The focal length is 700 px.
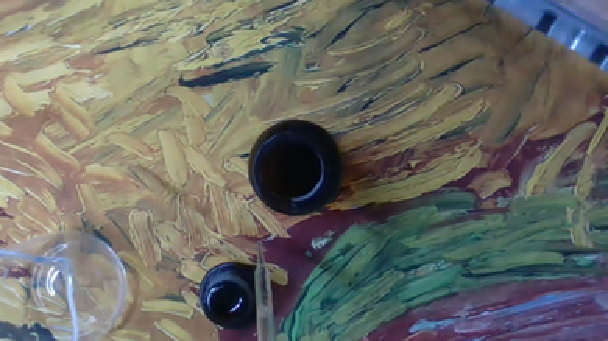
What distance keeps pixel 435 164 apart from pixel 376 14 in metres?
0.106

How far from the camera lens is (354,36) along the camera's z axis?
465mm

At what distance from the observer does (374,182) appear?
468mm

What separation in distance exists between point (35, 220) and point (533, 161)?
13.25 inches

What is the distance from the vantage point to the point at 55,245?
47.9 cm

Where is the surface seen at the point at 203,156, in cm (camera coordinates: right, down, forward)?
(-6.8, -0.9, 47.2)

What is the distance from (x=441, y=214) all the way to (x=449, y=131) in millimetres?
55

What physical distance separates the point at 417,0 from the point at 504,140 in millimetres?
108

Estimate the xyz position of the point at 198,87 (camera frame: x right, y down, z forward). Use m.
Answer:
(-0.071, -0.056, 0.470)

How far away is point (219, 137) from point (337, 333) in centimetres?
15.4

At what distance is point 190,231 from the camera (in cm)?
47.5

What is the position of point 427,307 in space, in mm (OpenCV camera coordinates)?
(82, 91, 470)

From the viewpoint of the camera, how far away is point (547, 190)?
464 millimetres

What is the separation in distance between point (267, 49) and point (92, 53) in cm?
11.8

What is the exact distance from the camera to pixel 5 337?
1.587 ft

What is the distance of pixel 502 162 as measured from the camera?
0.464m

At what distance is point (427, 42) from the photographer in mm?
463

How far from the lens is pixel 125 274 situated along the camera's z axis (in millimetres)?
478
